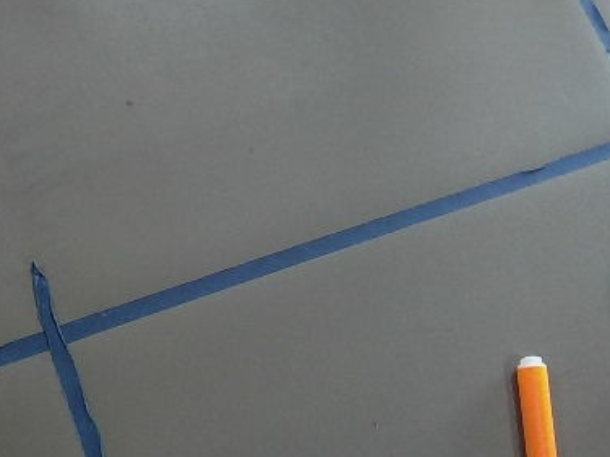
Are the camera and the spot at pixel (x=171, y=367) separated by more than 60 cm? no
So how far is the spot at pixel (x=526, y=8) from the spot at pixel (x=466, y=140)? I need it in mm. 112 mm
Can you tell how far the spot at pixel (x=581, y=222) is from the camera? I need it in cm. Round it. 48 cm
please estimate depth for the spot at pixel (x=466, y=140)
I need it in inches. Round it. 19 in
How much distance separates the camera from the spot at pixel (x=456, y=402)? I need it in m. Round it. 0.41 m
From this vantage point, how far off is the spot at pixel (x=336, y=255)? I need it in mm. 420 mm
